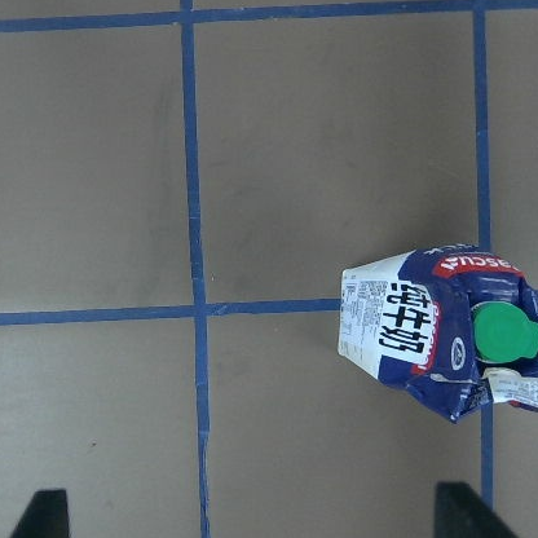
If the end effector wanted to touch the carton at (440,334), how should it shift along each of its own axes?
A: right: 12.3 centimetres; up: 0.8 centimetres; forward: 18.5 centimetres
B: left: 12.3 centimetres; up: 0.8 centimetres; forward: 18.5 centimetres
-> A: right: 12.3 centimetres; up: 0.8 centimetres; forward: 18.5 centimetres
